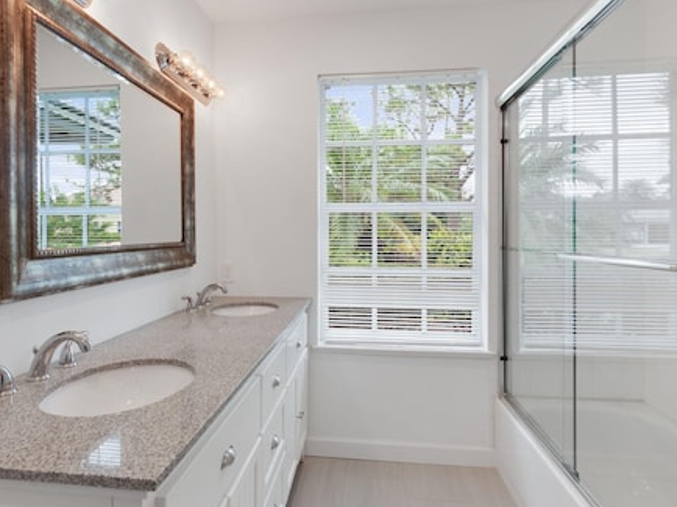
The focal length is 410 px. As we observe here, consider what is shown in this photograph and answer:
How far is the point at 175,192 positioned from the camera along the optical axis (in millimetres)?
1911

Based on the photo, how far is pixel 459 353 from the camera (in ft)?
7.88

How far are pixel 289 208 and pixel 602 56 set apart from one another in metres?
1.64

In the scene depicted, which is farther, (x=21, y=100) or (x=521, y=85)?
(x=521, y=85)

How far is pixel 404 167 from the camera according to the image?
252 centimetres

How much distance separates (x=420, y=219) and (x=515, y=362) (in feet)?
3.09

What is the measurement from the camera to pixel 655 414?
2025 mm

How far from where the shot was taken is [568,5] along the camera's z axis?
228 cm

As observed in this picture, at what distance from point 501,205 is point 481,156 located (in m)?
0.31

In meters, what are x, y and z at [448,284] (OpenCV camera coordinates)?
(0.64, 0.18, 2.51)

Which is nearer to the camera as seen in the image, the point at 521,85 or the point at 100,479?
the point at 100,479

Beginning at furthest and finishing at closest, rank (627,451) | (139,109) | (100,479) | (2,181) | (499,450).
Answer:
(499,450) → (627,451) → (139,109) → (2,181) → (100,479)

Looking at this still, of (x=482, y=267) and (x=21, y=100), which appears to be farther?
(x=482, y=267)

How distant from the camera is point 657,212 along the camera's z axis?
5.98 feet

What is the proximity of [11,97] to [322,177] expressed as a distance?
5.64 feet

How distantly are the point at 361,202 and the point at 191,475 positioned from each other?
1947 millimetres

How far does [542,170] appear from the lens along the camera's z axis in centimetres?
205

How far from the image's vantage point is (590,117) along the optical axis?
182cm

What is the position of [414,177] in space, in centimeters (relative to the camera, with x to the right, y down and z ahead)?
(45, -47, 251)

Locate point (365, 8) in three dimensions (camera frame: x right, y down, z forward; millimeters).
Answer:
(149, -1397, 2330)

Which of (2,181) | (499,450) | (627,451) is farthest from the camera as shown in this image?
(499,450)

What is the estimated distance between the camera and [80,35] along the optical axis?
1.24 m

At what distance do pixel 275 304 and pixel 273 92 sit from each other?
125 centimetres
